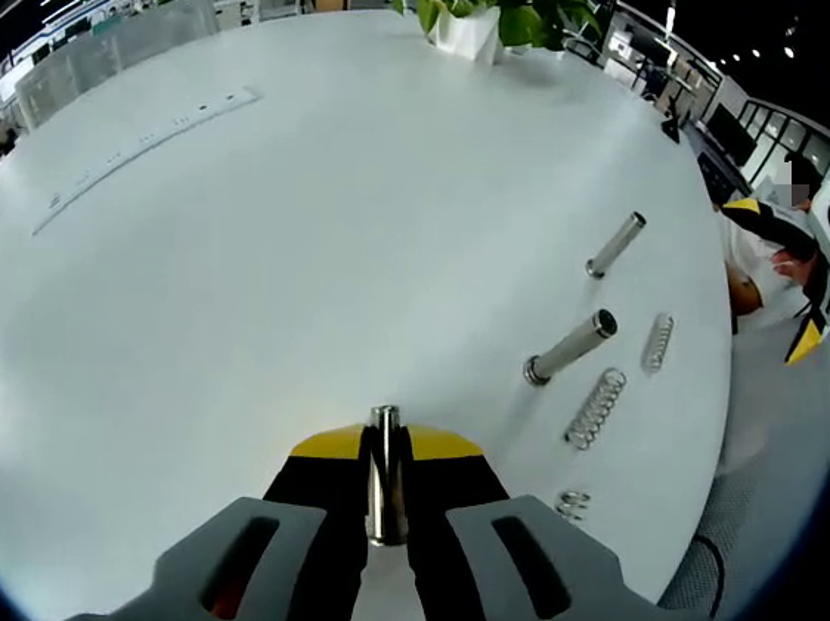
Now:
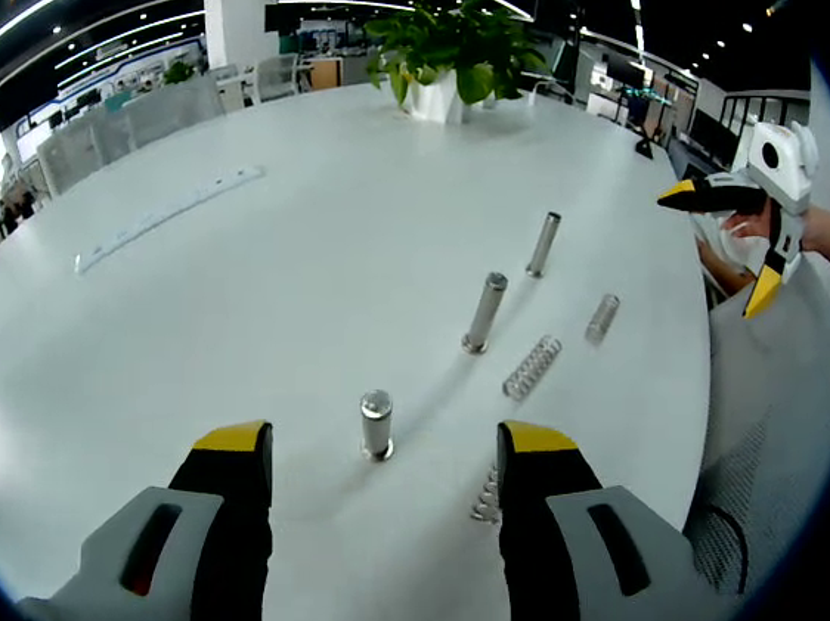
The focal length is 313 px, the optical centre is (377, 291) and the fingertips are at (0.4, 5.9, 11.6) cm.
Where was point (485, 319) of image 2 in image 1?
[569, 357]
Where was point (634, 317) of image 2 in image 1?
[683, 341]
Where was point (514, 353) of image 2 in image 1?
[578, 388]
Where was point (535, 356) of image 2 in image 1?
[601, 396]
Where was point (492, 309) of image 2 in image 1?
[585, 350]
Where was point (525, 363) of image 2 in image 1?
[589, 405]
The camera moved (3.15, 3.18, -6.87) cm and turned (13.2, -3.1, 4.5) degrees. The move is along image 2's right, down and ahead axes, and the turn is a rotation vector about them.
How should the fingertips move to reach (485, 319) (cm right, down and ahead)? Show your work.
Match in image 1: (569, 357)
Lens distortion: too large to triangulate
Estimated depth: about 17.1 cm
Right of the camera: about 6.1 cm
Down from the camera: about 1.6 cm
Offset = (right, down, depth) - fingertips = (6.1, 1.6, 17.1) - (0.4, 5.9, 11.6) = (5.7, -4.3, 5.5) cm
Between the fingers? no
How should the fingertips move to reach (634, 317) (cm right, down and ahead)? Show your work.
Match in image 1: (683, 341)
Lens distortion: too large to triangulate
Estimated depth: about 20.9 cm
Right of the camera: about 23.0 cm
Down from the camera: about 2.4 cm
Offset = (right, down, depth) - fingertips = (23.0, 2.4, 20.9) - (0.4, 5.9, 11.6) = (22.6, -3.5, 9.3) cm
Between the fingers? no
